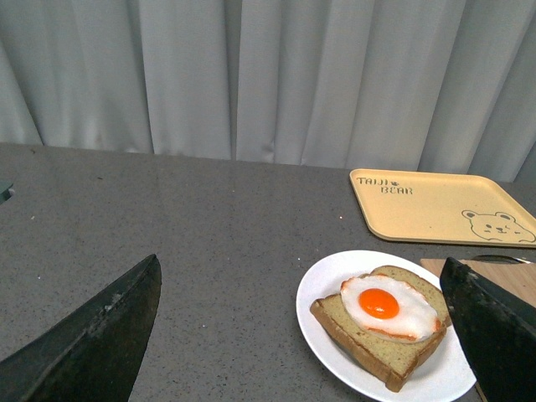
Q: Where would you grab the plate @ (429, 385), its left or right side, to pull it out toward the nearest side edge of the image?
A: right
Q: Nudging the egg slice @ (386, 306) sideways with fingers on its left side in the camera's view: toward the gripper or away from the gripper?
A: away from the gripper
